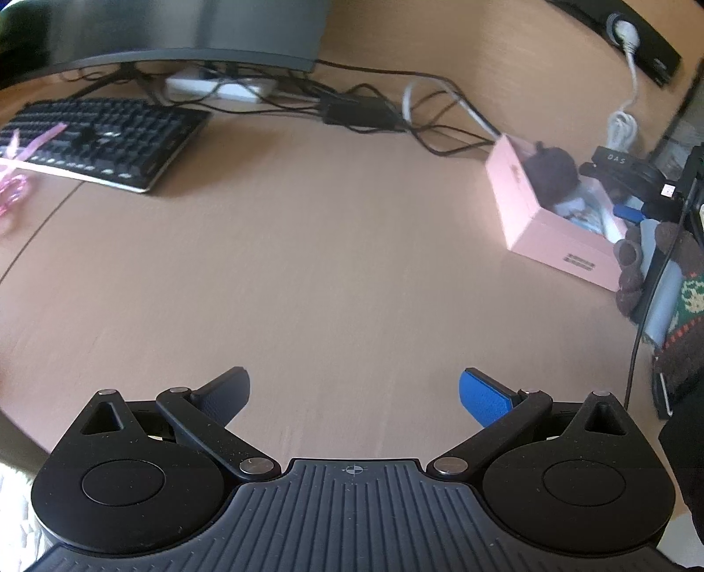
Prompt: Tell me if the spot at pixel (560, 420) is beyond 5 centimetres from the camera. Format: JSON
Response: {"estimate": true}

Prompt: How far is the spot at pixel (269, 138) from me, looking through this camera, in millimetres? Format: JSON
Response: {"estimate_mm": 374}

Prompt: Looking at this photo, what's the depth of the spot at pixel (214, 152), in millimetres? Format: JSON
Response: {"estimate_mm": 338}

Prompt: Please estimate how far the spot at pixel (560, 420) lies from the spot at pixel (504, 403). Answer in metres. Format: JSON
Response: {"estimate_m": 0.022}

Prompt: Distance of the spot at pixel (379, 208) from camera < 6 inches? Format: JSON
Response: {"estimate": false}

